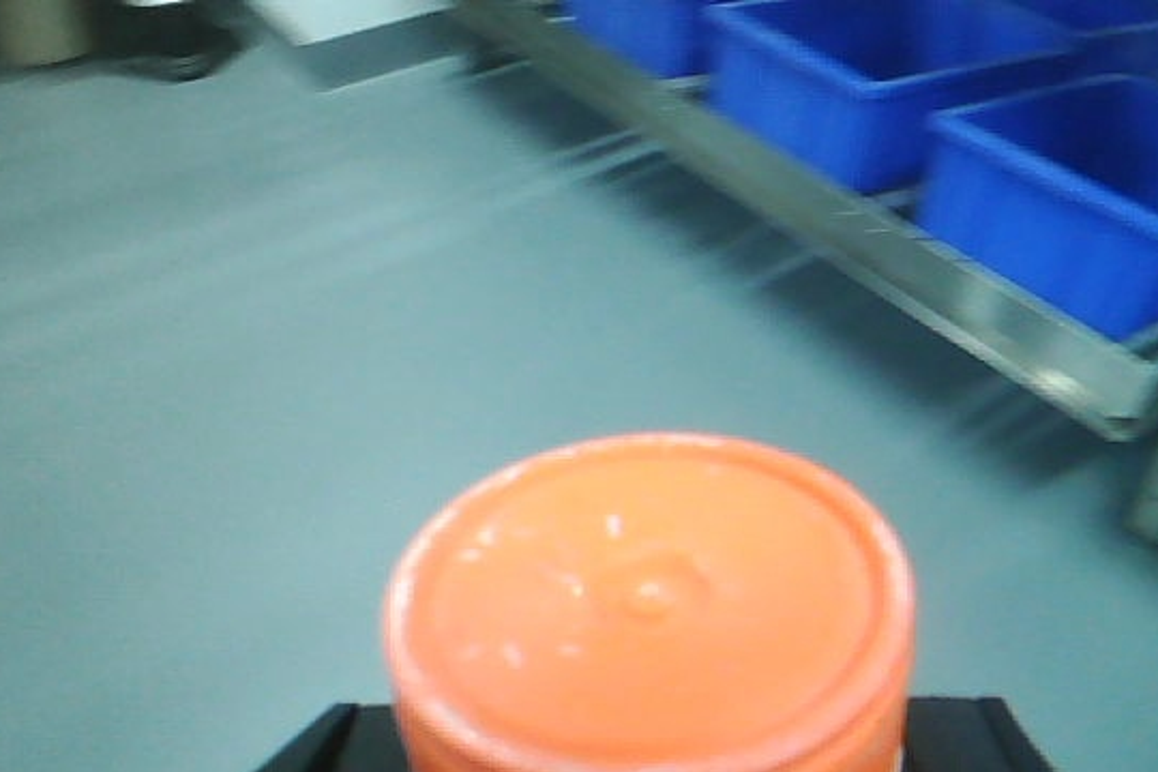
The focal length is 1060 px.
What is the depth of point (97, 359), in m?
1.77
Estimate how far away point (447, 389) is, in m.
1.74
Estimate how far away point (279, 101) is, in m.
2.37
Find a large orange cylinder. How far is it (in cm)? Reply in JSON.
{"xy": [652, 710], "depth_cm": 8.8}
